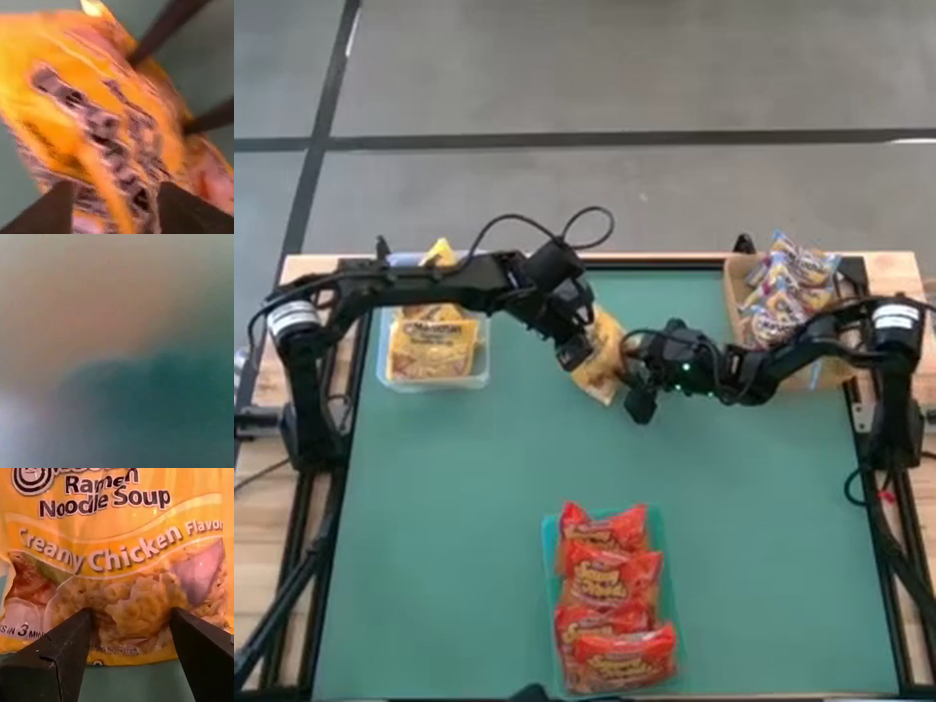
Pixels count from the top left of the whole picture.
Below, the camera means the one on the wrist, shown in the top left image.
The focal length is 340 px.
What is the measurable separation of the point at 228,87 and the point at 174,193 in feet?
0.405

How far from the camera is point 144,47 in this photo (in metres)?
0.164

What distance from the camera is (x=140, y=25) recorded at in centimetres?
19.2

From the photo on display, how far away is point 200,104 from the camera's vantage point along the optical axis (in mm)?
195

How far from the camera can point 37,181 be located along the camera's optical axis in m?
0.156

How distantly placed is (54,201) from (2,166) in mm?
74

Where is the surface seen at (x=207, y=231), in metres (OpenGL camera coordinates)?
(0.019, -0.024, -0.072)

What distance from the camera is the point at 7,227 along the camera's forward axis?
2.77 inches

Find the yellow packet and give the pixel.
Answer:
(93,134)

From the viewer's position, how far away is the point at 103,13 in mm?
182

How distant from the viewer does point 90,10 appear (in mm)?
181

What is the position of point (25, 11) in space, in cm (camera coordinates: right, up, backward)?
(-4.7, 5.3, -17.1)

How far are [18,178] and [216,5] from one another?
0.153 meters

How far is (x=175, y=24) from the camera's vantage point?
16.1 centimetres
